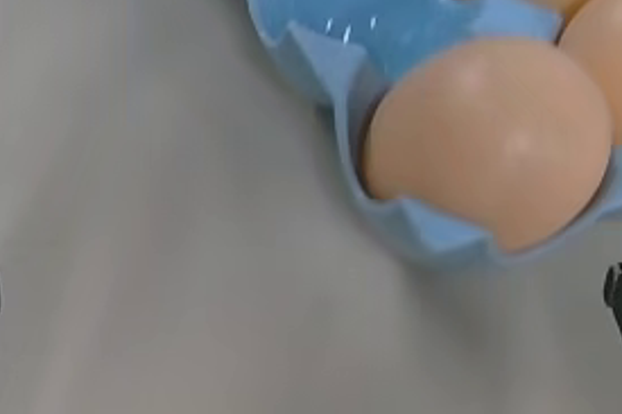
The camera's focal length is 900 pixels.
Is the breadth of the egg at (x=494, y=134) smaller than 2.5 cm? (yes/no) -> No
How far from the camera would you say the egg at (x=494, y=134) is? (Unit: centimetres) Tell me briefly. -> Estimated at 16.3 cm.
